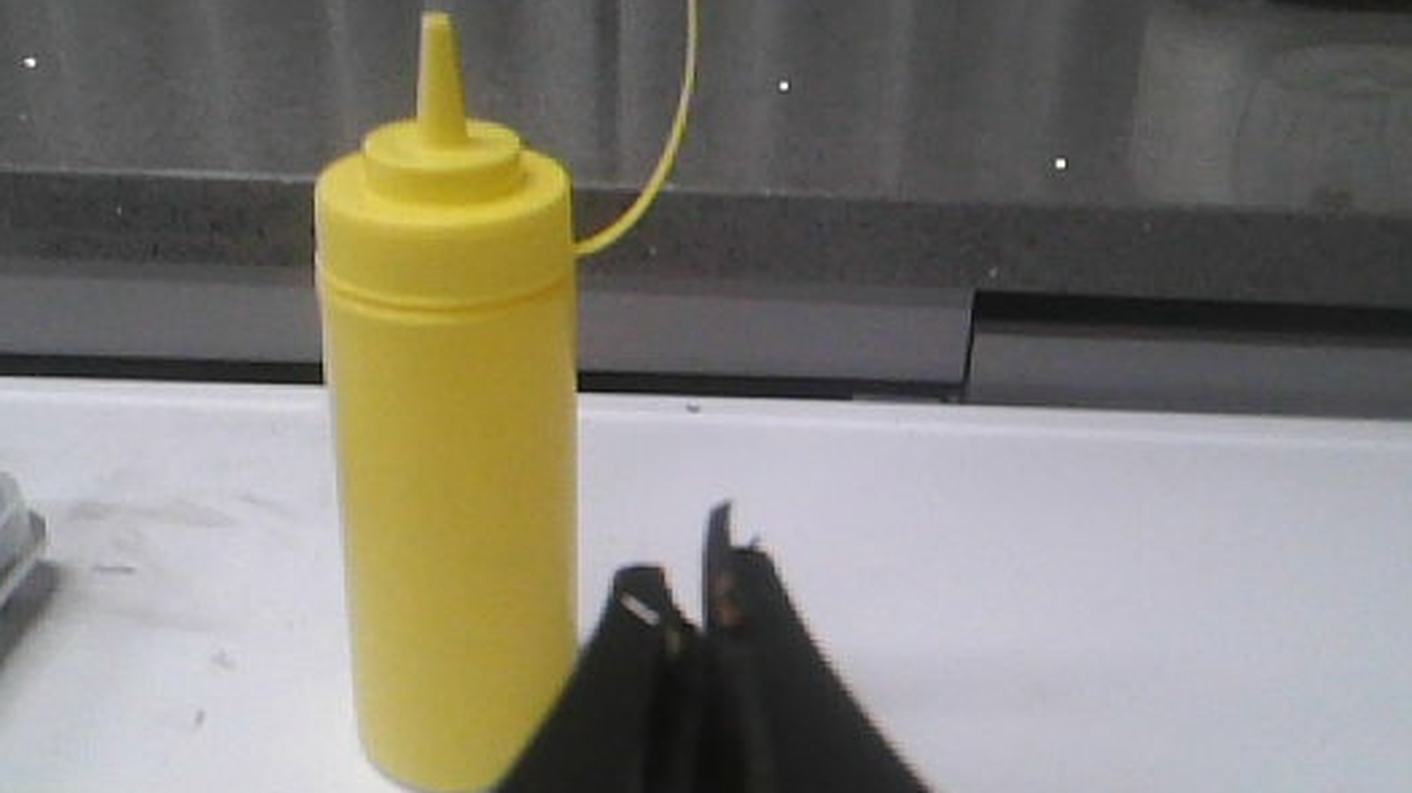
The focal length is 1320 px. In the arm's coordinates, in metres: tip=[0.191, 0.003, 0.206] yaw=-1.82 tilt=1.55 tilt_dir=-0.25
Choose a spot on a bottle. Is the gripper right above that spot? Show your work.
Bottle: at (453, 466)
Where the gripper would land: below the picture
Offset right in the picture ~ -0.058 m
Offset up in the picture ~ 0.182 m
Picture right, in the arm's axes = (cos(yaw), sin(yaw)) = (cos(-1.82), sin(-1.82)) = (-0.247, -0.969)
Picture up, in the arm's axes = (-sin(yaw), cos(yaw)) = (0.969, -0.247)
Move = offset right * picture right + offset up * picture up = -0.058 * (-0.247, -0.969) + 0.182 * (0.969, -0.247) = (0.191, 0.011) m
New position = tip + move = (0.191, 0.003) + (0.191, 0.011) = (0.382, 0.014) m
Length of the move = sqrt(0.191**2 + 0.011**2) = 0.191 m
Lined up (within 0.02 m)? 0.191 >= 0.02, so no
